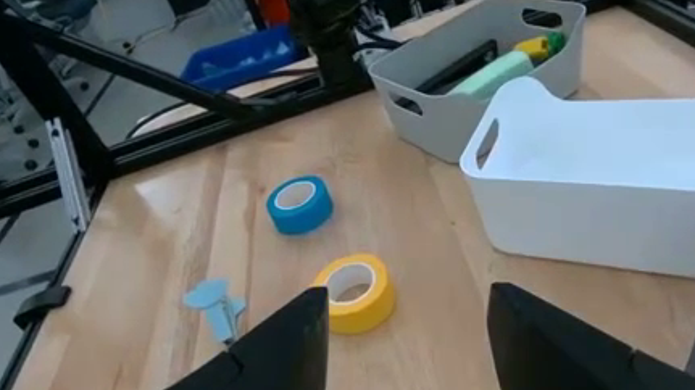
1. For the white bin at (578, 166) to end up horizontally centred in the image, which way sideways does it need to move?
left
2. quick one: does the grey bin at (439, 129) move right or left to get to the white bin at (578, 166)?
right
3. Given that the white bin at (578, 166) won't move, must the yellow roll go left or right to reach it?
right
